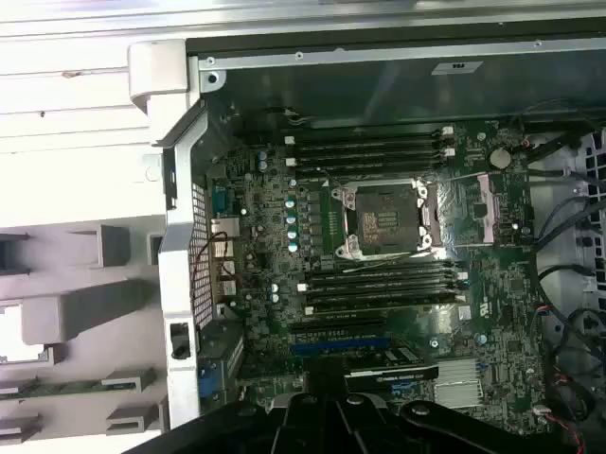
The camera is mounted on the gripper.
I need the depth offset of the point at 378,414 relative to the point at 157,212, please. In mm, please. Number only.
-267
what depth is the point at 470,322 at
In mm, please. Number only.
358
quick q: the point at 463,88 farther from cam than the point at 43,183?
no
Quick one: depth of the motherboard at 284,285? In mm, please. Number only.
356
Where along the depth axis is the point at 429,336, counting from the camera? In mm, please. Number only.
357
